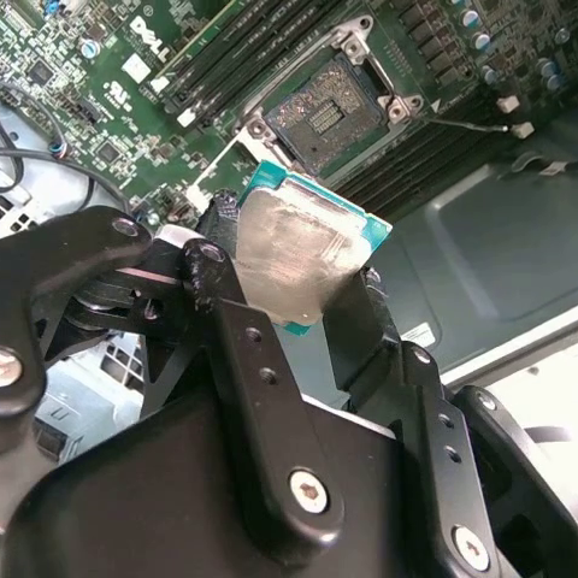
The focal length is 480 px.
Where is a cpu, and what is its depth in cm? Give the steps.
Location: (299, 259)
Edge pixels: (237, 219), (345, 280)
Size in pixels = sqrt((345 - 237)^2 + (280 - 219)^2) = 124 px
Actual size: about 3.8 cm
Depth = focal length * actual size / size in pixels = 480 * 3.8 / 124 = 14.7 cm
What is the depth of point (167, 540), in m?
0.06
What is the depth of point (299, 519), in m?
0.06
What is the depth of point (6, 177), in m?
0.34
